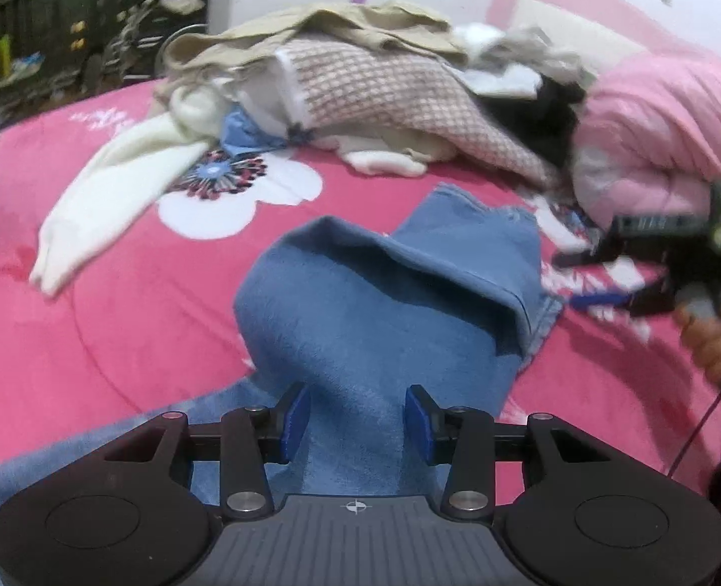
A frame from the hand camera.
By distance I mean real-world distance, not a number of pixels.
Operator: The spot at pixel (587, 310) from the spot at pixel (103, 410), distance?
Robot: 15.9 inches
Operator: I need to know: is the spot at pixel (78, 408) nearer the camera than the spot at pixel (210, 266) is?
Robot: Yes
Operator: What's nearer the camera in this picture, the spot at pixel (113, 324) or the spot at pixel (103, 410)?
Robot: The spot at pixel (103, 410)
